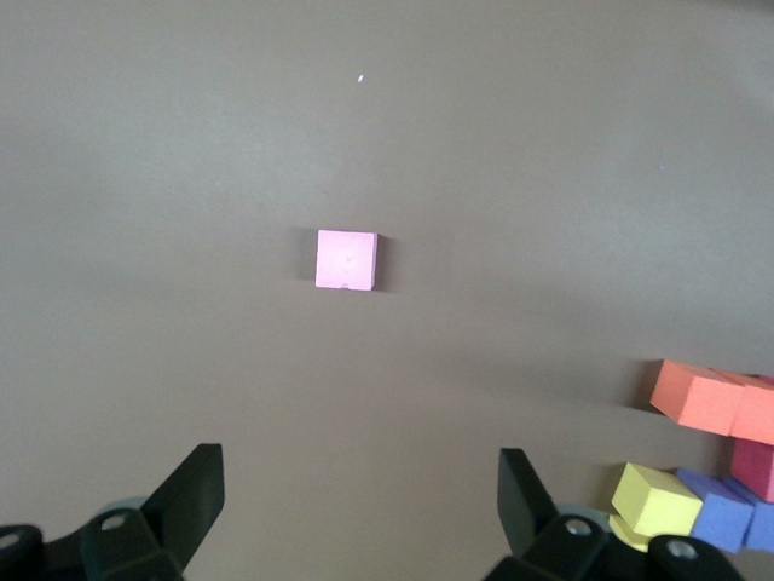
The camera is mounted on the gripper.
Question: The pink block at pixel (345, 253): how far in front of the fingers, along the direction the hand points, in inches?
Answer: Roughly 13.8 inches.

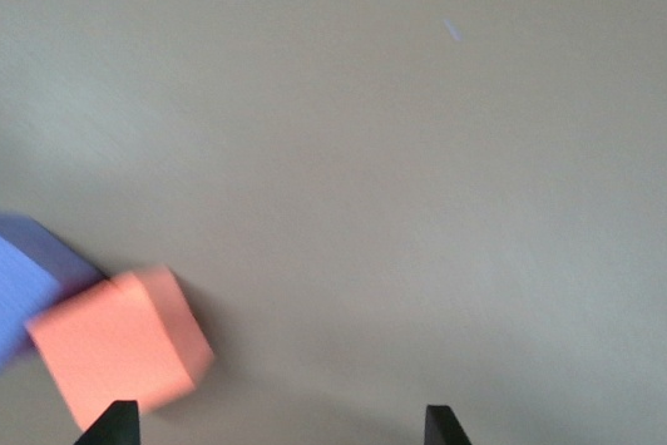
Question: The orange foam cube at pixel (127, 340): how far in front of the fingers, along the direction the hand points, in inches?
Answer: Roughly 2.9 inches.

